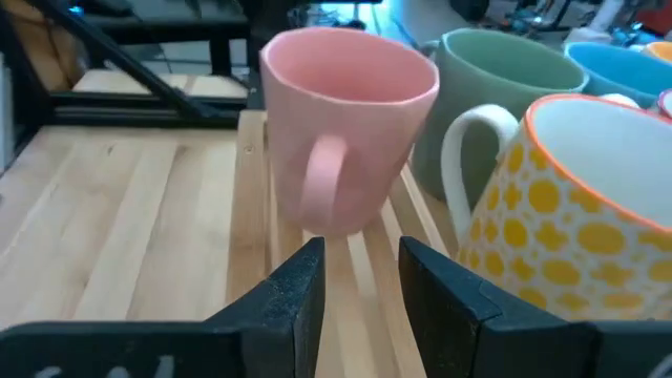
> If this were one lens of a stereo pair, which would show the larger disparity between left and right images: the handle at [490, 113] or the green mug at [502, 59]?
the handle
> To spot the handle at [490, 113] near the beginning of an edge-to-edge sweep of the photo, should the sweep begin at the left or right edge?
right
> If a plan requires the handle at [490, 113] to be left of the gripper in the camera view, is that requirement met?
no
> Taking leftward in the camera view as positive, is the sideways position of the green mug at [502, 59] minus that of the gripper positive or negative?
negative
